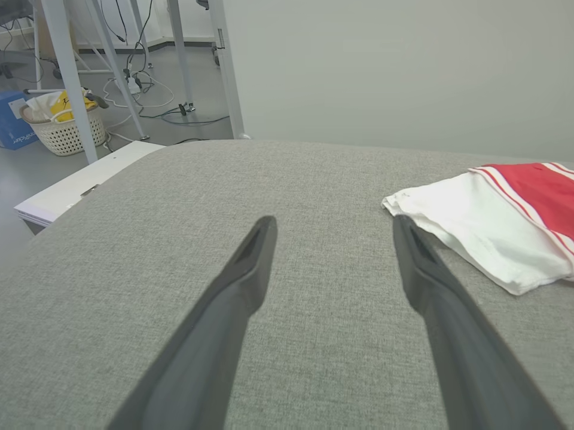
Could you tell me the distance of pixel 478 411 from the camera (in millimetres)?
48

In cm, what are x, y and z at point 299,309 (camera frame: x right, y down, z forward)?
(0.8, 5.8, 18.3)

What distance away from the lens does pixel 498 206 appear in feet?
0.73

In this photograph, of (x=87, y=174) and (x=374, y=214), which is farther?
(x=87, y=174)

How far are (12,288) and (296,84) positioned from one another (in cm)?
50.8

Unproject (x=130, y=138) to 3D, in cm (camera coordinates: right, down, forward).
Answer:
(-65.3, -32.2, 128.4)

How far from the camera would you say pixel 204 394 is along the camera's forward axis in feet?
0.19

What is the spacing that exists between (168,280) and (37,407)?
0.09m

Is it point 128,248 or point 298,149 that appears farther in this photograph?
point 298,149

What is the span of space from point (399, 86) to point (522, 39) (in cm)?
20.2

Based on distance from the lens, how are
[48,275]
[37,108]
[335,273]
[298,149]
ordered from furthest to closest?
[37,108], [298,149], [48,275], [335,273]

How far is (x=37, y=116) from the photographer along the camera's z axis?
119.4 centimetres

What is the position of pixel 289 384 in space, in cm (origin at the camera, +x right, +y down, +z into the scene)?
(0.1, 8.7, 15.2)

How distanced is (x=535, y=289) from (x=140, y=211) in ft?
1.06

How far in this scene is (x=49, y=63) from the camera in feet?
6.79

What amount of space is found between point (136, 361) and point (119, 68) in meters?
1.27

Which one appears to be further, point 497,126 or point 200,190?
point 497,126

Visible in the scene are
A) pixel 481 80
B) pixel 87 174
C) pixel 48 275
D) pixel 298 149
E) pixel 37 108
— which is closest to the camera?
pixel 48 275

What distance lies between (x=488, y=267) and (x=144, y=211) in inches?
11.36

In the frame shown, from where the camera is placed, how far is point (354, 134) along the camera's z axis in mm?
595

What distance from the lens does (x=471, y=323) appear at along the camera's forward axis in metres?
0.06

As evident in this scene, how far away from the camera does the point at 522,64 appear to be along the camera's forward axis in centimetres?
42.2

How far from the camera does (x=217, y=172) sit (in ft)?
1.07
